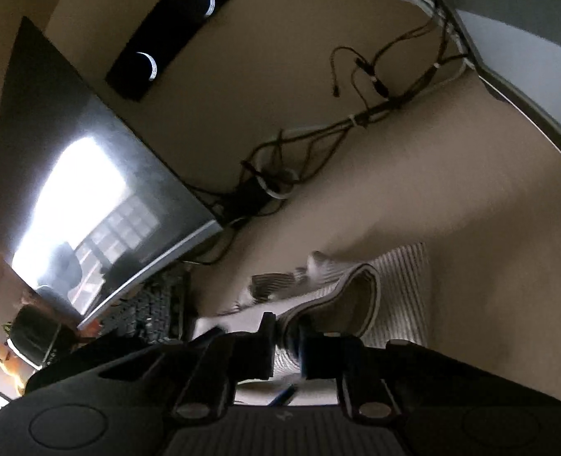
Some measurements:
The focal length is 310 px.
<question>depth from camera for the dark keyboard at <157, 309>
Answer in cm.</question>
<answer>about 48.8 cm</answer>
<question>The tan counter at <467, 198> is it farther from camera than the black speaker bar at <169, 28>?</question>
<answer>nope</answer>
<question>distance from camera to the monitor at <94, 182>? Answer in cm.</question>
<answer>about 36.3 cm</answer>
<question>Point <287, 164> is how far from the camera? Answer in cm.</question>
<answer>about 50.4 cm</answer>
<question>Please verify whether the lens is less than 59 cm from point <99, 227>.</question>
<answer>yep</answer>
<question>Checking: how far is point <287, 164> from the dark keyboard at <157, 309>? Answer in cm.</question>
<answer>about 33.1 cm</answer>
